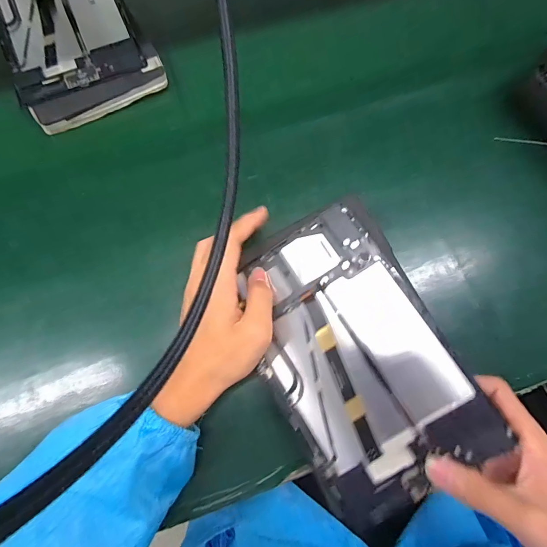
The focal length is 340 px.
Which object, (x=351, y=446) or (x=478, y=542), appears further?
(x=478, y=542)

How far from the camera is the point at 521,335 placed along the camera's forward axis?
0.361m

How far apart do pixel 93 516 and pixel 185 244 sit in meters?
0.246

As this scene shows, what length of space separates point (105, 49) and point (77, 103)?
0.076 metres

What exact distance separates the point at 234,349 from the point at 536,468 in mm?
242

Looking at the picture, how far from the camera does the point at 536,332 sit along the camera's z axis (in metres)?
0.363

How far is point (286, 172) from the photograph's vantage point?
1.293 feet

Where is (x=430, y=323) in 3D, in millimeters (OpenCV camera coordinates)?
(135, 43, 302)

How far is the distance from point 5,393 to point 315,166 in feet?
1.306

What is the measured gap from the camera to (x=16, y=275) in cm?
34.8

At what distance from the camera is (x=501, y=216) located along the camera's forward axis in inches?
15.60

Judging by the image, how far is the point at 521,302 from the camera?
37.4 centimetres

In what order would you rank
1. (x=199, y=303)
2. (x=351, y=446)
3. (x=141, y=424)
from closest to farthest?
(x=199, y=303), (x=141, y=424), (x=351, y=446)

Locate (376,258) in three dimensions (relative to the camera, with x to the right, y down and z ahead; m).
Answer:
(0.092, -0.014, 0.312)

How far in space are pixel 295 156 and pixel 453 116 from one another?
0.204 metres

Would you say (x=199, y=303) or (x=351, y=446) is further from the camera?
(x=351, y=446)

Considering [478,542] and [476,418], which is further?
[478,542]

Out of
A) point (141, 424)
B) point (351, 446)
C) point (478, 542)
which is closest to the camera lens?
point (141, 424)

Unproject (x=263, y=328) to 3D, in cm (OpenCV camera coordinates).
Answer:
(-0.9, 4.6, 29.1)

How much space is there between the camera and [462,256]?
385 mm

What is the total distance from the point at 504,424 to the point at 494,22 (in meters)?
0.480

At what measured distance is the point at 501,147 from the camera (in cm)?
41.3

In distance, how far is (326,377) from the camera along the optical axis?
31.3 cm
